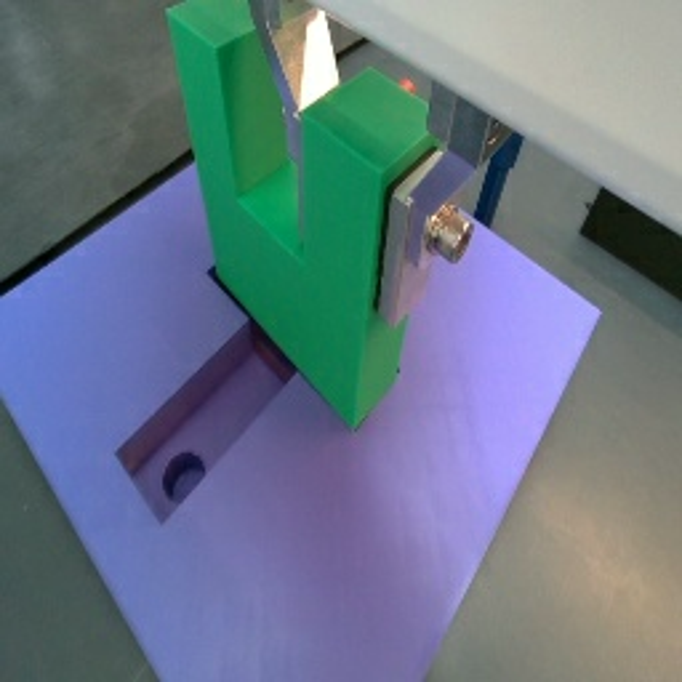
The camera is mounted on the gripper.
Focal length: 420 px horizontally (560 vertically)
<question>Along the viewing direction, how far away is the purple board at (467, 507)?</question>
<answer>From the lens, the purple board at (467, 507) is about 16.9 centimetres away.</answer>
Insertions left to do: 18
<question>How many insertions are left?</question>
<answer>There are 18 insertions left to do.</answer>
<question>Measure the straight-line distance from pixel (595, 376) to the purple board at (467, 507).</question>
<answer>The distance separating pixel (595, 376) and the purple board at (467, 507) is roughly 15.5 centimetres.</answer>
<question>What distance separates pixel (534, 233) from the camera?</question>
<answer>In camera coordinates, pixel (534, 233) has a depth of 32.9 centimetres.</answer>
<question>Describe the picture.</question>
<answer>A gripper with metal fingers holds a green U-shaped block upright at a recessed purple board on a grey surface.</answer>
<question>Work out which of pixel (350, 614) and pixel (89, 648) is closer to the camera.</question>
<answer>Of pixel (350, 614) and pixel (89, 648), nearest the camera position is pixel (350, 614).</answer>
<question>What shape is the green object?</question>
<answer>It is a blocky U shape with two upright prongs.</answer>
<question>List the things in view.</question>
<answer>Green block, purple board, metal gripper fingers, bolt, grey surface</answer>
